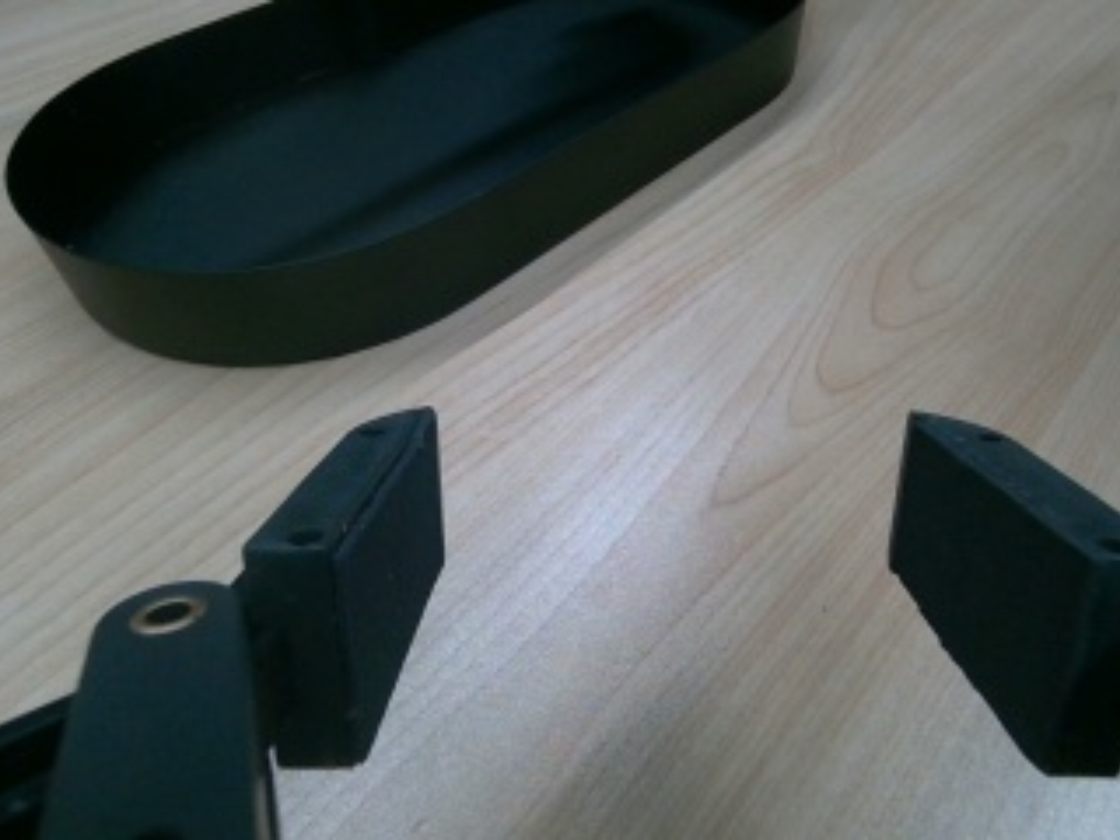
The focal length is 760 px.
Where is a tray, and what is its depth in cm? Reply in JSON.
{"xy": [288, 306], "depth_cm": 18.5}
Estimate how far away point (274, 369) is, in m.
0.198
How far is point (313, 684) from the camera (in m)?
0.069
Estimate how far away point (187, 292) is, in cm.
18.1
